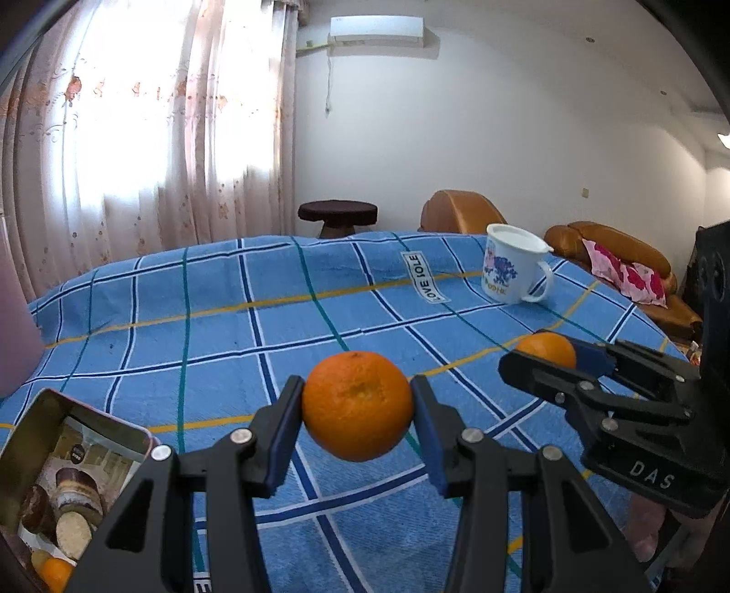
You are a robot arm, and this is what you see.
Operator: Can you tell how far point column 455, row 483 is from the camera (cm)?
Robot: 6.2 cm.
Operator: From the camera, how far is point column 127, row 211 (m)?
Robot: 0.788 m.
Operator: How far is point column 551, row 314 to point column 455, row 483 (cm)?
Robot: 37.7 cm.
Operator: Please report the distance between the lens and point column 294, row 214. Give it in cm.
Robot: 231.5 cm.
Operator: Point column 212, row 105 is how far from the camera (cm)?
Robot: 103.1 cm.
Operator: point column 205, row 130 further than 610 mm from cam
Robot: Yep.
